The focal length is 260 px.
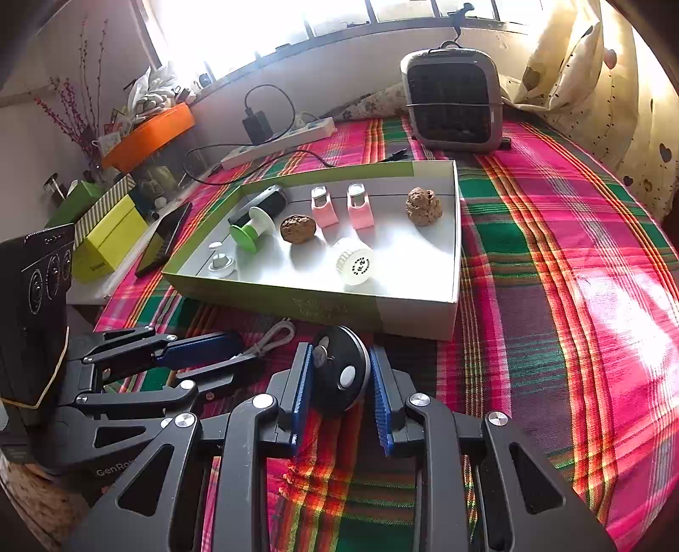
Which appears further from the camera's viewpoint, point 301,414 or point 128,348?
point 128,348

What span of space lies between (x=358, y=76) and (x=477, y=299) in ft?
1.768

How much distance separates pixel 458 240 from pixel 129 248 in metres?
0.588

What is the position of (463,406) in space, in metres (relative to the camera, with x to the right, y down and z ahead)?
(0.060, 0.058, 0.106)

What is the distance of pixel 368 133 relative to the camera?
394 millimetres

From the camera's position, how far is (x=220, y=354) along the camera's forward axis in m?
0.155

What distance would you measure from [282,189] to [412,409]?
24.6cm

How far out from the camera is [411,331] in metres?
0.132

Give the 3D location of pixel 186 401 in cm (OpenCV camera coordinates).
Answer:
(-6.8, 5.3, 9.5)

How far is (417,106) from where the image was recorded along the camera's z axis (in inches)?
9.72

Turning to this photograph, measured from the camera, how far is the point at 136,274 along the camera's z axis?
30.1cm

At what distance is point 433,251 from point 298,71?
54.4 cm

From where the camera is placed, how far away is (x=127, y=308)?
26.5 centimetres

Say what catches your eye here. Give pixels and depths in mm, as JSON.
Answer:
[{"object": "black disc", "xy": [339, 374], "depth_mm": 107}]

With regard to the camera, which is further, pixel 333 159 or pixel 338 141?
pixel 338 141

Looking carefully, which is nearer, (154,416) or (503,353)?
(154,416)

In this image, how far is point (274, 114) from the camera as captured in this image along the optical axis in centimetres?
51.8

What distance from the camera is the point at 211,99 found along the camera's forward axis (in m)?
0.492
